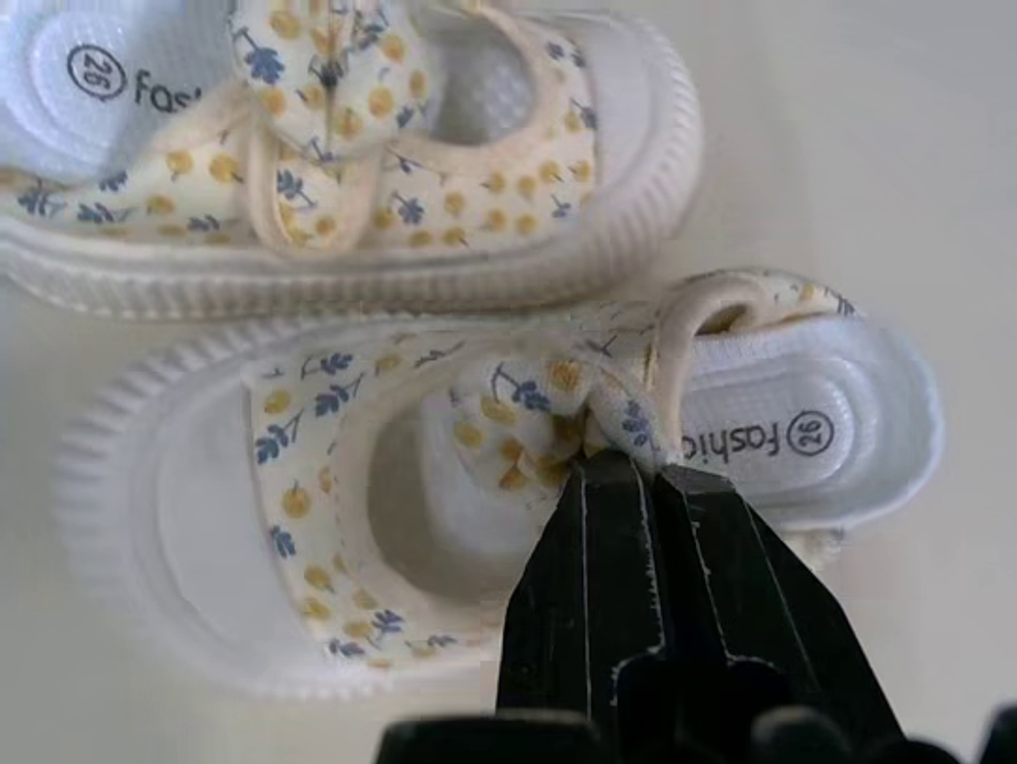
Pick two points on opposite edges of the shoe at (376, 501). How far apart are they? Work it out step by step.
True size ~ 17.7 cm
Edge pixels: (64, 536), (940, 438)
Apparent size = sqrt((940 - 64)**2 + (536 - 438)**2) = 881 px
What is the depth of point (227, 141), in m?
0.157
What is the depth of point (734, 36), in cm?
24.9
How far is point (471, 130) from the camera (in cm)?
17.9
